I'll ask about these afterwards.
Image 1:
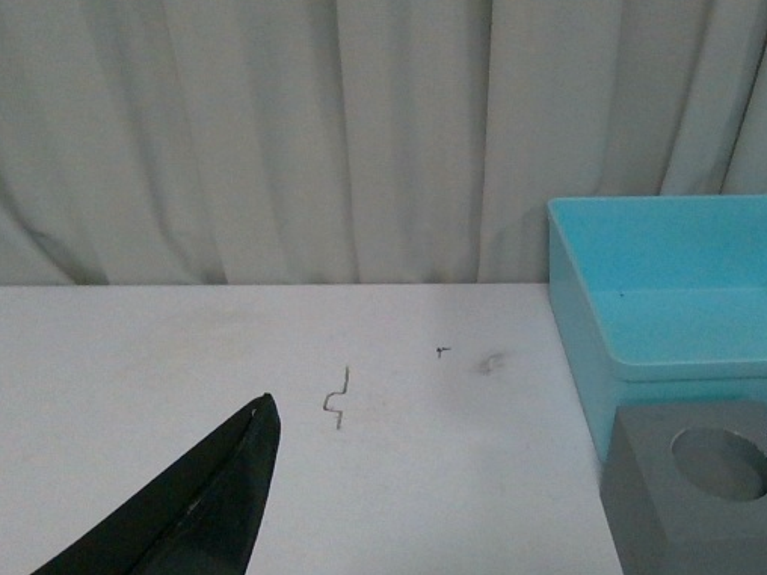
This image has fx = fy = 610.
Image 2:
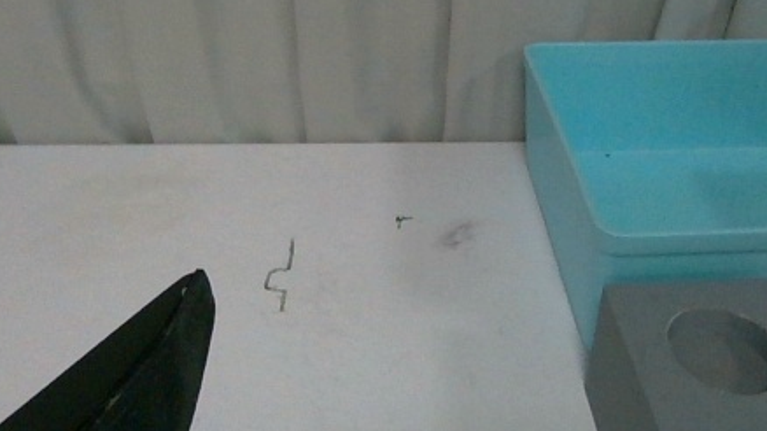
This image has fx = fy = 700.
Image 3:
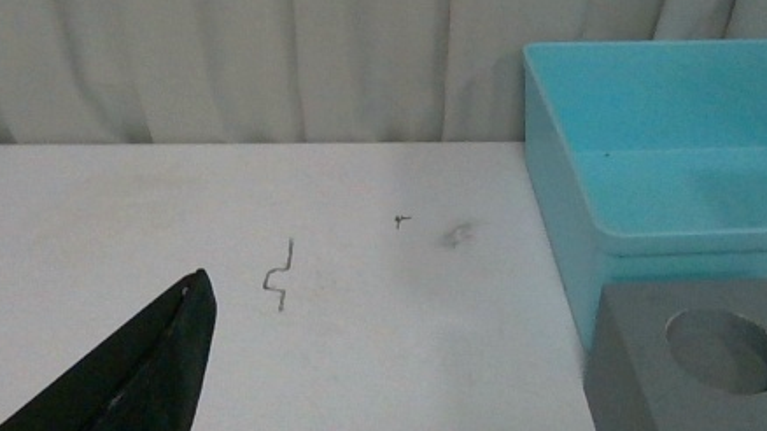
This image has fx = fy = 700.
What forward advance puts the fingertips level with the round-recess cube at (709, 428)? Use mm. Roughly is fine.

107

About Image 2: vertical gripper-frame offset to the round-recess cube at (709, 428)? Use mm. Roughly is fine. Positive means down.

176

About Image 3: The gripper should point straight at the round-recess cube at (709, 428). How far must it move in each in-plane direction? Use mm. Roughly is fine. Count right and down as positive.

109, 176

